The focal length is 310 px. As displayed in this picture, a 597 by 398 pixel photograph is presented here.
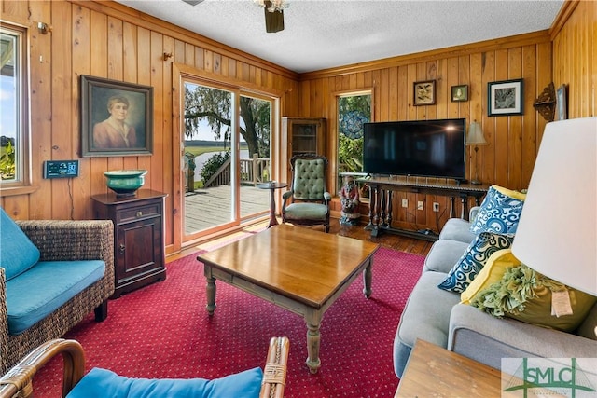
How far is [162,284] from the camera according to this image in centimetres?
277

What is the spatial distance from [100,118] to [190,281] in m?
1.72

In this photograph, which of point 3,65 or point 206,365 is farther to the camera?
point 3,65

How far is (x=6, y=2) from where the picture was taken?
7.38 feet

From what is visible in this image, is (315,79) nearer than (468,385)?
No

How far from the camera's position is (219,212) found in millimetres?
4586

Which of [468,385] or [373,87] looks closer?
[468,385]

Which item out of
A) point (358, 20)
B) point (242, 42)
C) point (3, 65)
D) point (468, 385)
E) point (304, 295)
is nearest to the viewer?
point (468, 385)

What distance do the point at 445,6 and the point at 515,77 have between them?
1.51m

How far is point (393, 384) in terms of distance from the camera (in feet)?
5.30

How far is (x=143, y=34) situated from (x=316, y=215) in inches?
108

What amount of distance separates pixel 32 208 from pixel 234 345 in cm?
201

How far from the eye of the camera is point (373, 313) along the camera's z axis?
230 centimetres

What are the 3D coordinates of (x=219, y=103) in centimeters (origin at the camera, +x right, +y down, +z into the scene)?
(-108, -130, 421)

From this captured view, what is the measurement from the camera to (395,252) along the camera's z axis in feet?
12.0

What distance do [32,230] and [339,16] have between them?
3.18 metres

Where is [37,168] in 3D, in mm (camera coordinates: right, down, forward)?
(-2097, -248, 2469)

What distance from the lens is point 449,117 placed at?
13.6ft

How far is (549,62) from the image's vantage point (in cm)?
348

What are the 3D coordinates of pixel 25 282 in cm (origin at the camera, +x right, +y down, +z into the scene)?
(-157, 48, 177)

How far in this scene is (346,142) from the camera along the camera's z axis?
5.25 metres

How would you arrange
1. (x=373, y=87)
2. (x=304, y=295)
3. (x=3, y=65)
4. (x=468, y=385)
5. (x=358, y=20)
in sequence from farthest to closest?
(x=373, y=87) → (x=358, y=20) → (x=3, y=65) → (x=304, y=295) → (x=468, y=385)

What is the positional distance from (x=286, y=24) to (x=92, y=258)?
286cm
